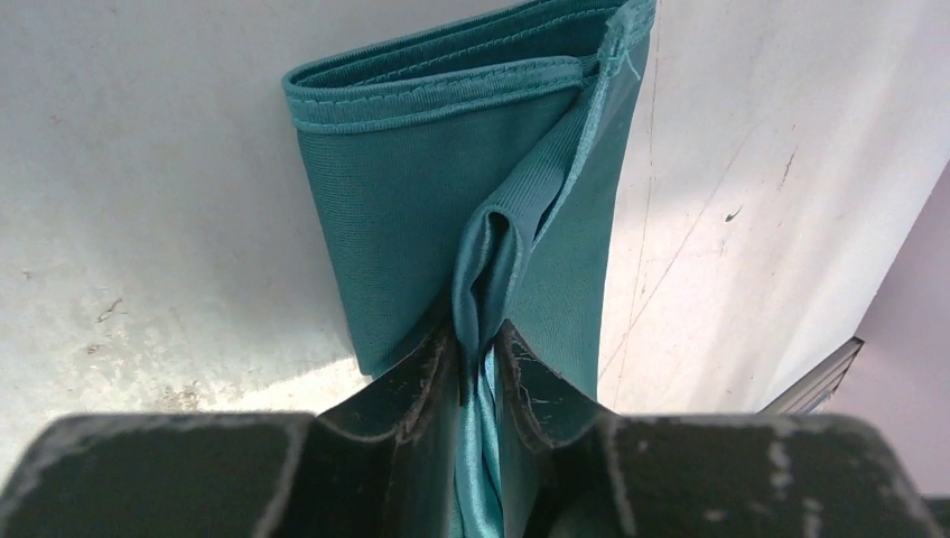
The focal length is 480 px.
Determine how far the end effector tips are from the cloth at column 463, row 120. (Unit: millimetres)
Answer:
63 millimetres.
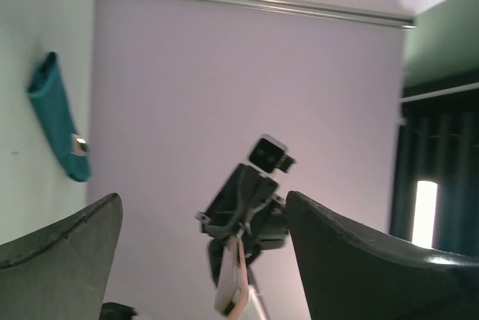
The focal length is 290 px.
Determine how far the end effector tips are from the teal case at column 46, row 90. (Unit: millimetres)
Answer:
377 millimetres.
